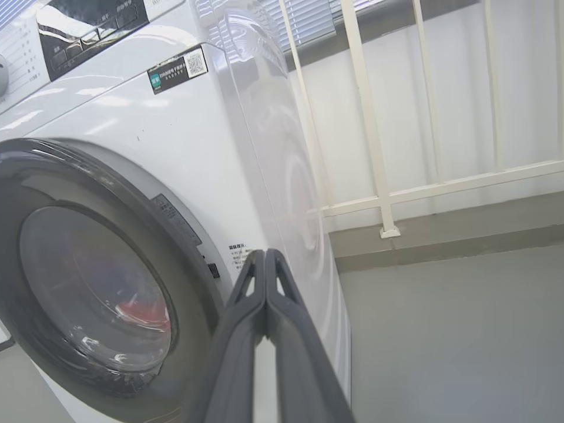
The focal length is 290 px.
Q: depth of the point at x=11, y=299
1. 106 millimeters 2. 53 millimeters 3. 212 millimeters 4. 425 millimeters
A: 4. 425 millimeters
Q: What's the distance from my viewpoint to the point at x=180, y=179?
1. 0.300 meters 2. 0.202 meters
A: 1. 0.300 meters
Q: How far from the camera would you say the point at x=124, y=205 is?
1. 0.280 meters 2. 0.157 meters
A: 1. 0.280 meters
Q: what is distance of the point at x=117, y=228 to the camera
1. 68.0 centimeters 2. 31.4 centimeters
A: 2. 31.4 centimeters
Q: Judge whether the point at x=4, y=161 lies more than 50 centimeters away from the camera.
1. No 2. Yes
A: 1. No
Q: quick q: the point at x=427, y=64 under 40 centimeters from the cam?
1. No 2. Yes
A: 1. No
